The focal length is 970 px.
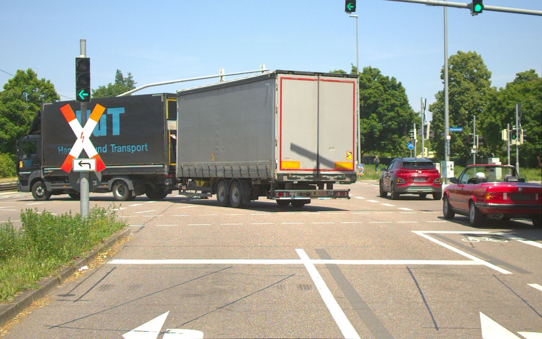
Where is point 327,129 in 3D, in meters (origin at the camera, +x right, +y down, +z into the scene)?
(1.56, -0.98, 26.05)

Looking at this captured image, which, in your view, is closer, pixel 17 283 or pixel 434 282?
pixel 17 283

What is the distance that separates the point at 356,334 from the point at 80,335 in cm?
235

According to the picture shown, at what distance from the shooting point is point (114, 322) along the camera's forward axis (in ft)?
29.4

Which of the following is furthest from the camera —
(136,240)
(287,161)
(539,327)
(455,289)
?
(287,161)

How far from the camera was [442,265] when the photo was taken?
13.4 m

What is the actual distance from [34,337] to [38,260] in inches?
157

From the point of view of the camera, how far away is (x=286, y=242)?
656 inches

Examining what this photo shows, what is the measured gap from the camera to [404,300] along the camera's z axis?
10348 mm

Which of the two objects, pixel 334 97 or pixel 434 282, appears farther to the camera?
pixel 334 97

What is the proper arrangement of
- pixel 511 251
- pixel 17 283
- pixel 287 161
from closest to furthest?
1. pixel 17 283
2. pixel 511 251
3. pixel 287 161

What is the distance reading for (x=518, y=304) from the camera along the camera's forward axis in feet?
33.1

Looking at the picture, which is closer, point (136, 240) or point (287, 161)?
point (136, 240)

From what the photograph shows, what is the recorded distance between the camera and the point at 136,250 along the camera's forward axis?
50.0 ft

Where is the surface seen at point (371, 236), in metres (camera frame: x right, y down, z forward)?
(1.93, 1.31, 18.21)

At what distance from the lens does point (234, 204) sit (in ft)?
95.1

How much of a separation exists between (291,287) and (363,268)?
2.21 m

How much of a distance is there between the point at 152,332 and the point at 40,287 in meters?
2.36

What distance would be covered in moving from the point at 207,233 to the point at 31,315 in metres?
9.32

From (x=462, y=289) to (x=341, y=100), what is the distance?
15471 millimetres

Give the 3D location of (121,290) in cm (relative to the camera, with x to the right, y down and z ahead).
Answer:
(-166, 139, 1089)

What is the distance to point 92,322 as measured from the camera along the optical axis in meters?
8.86

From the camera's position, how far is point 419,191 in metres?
34.5
